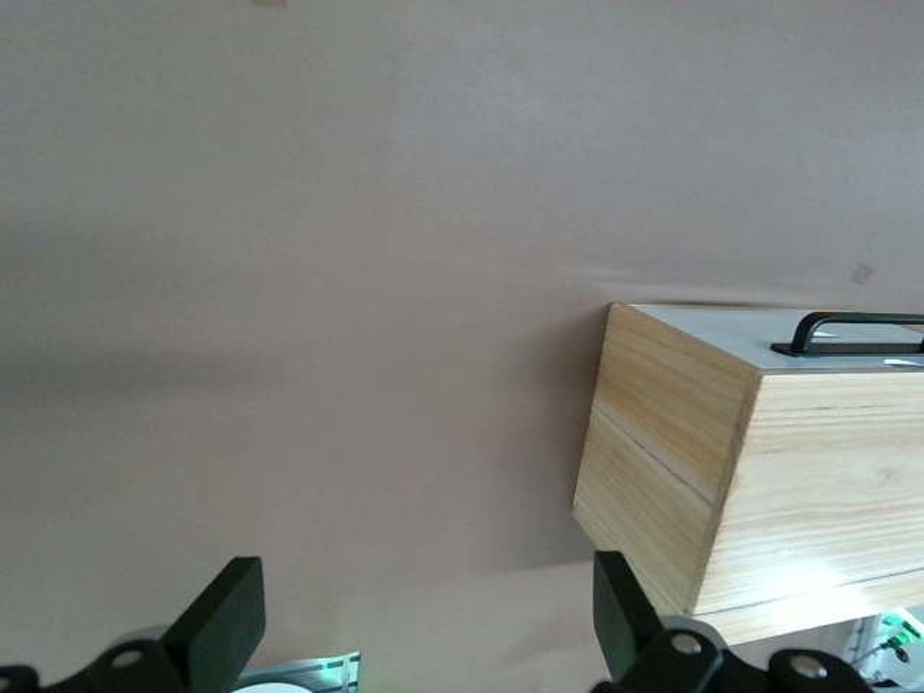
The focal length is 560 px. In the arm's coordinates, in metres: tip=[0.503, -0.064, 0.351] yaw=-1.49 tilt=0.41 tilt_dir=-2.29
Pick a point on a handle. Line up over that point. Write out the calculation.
Handle: pixel (800, 347)
Going straight down, the gripper lands at: (334, 281)
Error right in the image ≈ 0.348 m
Error up in the image ≈ -0.046 m
Image right, in the arm's axes = (cos(yaw), sin(yaw)) = (cos(-1.49), sin(-1.49)) = (0.081, -0.997)
Image up, in the arm's axes = (-sin(yaw), cos(yaw)) = (0.997, 0.081)
Move = error right * image right + error up * image up = 0.348 * (0.081, -0.997) + (-0.046) * (0.997, 0.081) = (-0.018, -0.351) m
Target = tip + move = (0.503, -0.064) + (-0.018, -0.351) = (0.485, -0.415) m
Length of the move = sqrt((-0.018)^2 + (-0.351)^2) = 0.351 m
Already lined up (within 0.02 m)? 0.351 >= 0.02, so no
